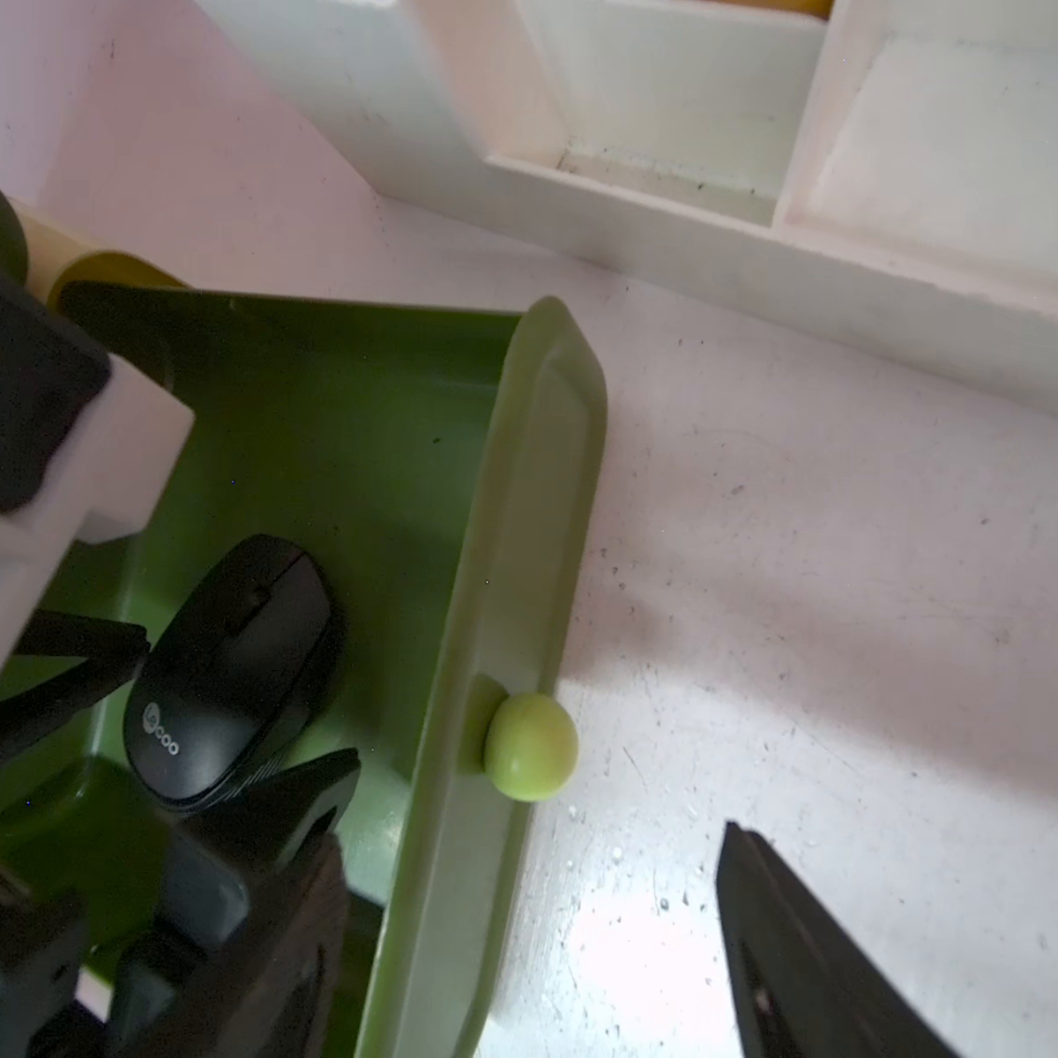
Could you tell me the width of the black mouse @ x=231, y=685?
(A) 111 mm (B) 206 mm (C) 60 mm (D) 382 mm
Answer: C
